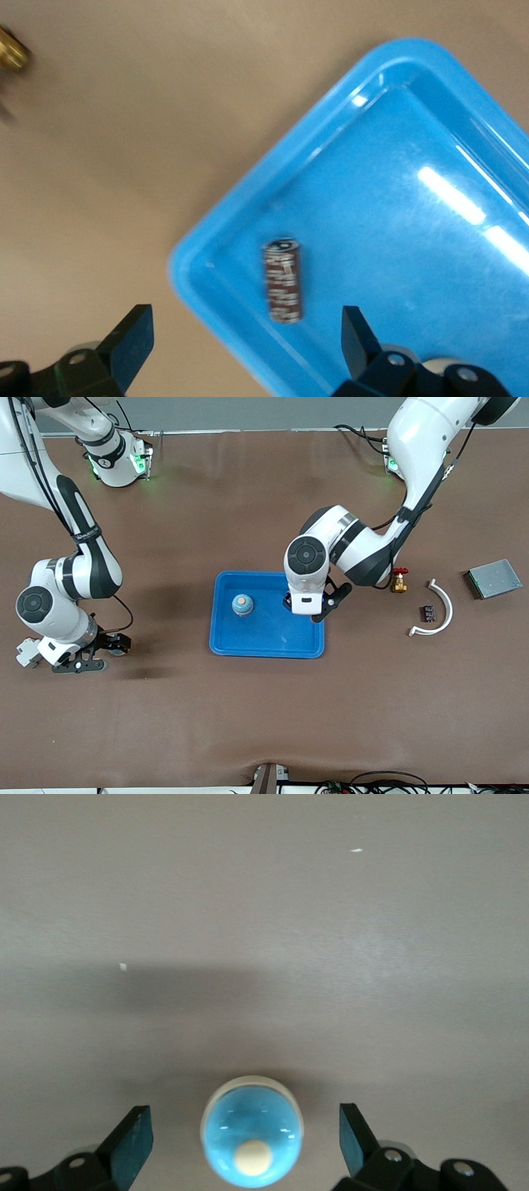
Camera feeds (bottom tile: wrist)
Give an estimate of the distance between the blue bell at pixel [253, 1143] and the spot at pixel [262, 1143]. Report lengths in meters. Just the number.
0.005
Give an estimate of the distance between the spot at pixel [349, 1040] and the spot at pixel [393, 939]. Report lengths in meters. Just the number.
0.071
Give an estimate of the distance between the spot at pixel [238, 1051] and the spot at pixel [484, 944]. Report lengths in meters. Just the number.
0.175
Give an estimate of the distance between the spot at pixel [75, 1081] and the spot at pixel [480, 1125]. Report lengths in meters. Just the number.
0.273
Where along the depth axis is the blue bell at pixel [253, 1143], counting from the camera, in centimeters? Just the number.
17.2
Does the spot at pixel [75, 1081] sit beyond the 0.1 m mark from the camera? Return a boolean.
true
